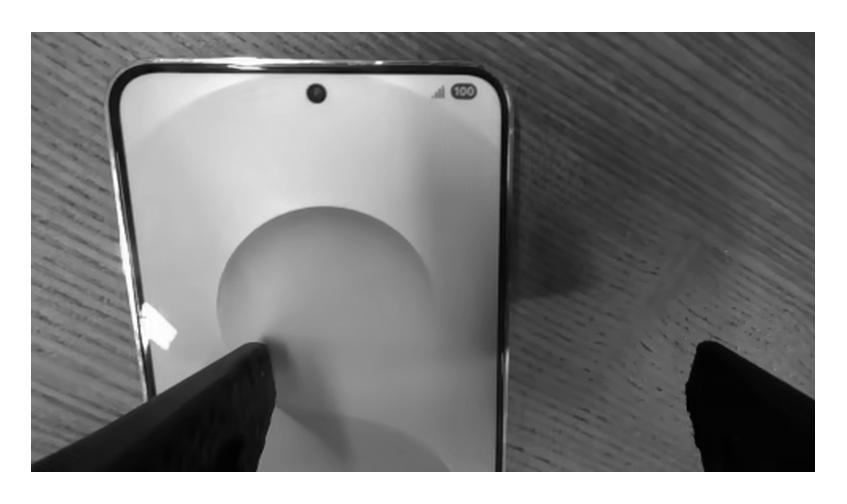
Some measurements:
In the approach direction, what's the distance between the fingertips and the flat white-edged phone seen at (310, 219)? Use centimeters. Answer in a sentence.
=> The flat white-edged phone seen at (310, 219) lies ahead of the gripper tips, along the gripper axis, by 1.1 centimeters.
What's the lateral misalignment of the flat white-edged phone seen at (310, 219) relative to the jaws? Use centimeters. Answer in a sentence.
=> In the left-right direction, the flat white-edged phone seen at (310, 219) is displaced from the claw by 3.1 centimeters left.
